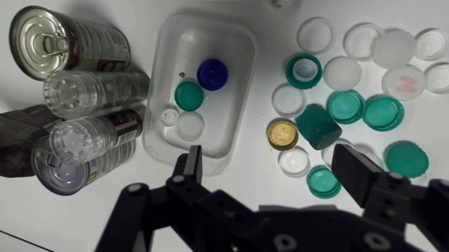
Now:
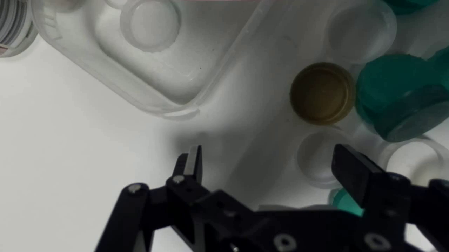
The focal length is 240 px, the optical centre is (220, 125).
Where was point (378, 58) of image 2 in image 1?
[301, 112]
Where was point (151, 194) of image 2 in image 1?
on the gripper
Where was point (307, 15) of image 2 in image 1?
[262, 99]
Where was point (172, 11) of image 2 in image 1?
[197, 117]
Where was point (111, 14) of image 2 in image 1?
[169, 128]
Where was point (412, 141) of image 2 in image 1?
[333, 142]
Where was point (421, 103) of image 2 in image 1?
[321, 133]
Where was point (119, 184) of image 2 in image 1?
hidden
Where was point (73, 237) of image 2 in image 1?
hidden
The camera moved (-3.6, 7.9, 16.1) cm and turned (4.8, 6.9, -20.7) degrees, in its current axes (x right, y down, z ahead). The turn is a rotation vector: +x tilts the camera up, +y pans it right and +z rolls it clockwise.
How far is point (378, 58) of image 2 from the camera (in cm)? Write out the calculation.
Match in image 1: (301, 112)
Lens distortion: small
Without the rotation = (301, 112) rotated by (-4.8, -6.9, 20.7) degrees = (267, 155)
Shift in x = 267 − 378 = -111 px
Pixels from centre = 267 − 220 = 47 px
Depth = (focal length × move right − pixels from centre × move ahead) ÷ shift = (240 × (-3.6) − 47 × 16.1) ÷ (-111) = (-864 − 756.7) ÷ (-111) = -1620.7 ÷ (-111) = 14.6 cm
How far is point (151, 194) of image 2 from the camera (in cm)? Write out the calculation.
Match in image 1: it moves with the camera, so can't triangulate
Depth by eye ≈ 11.4 cm
